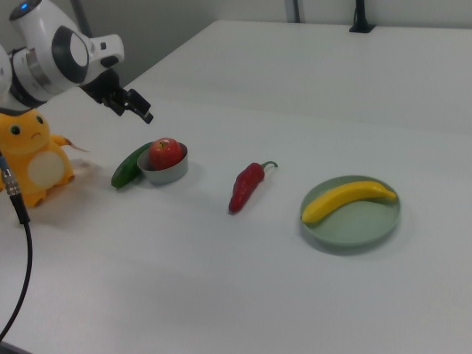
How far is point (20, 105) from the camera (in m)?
0.948
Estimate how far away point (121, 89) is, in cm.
112.8
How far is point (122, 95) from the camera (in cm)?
112.5
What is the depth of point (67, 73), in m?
0.927
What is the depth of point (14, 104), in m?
0.940
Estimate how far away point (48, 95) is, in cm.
95.1
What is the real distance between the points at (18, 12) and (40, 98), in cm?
15.4
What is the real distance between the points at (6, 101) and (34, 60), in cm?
8.8
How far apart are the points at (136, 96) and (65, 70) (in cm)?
21.3
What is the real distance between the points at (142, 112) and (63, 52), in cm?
25.0
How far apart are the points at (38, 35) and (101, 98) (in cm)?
21.1
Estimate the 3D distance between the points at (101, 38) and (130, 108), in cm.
15.9
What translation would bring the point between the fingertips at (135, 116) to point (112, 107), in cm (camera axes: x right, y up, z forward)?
-5.1, 2.0, -0.5
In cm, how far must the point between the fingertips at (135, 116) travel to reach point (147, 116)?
6.0
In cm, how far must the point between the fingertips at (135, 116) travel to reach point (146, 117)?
6.0
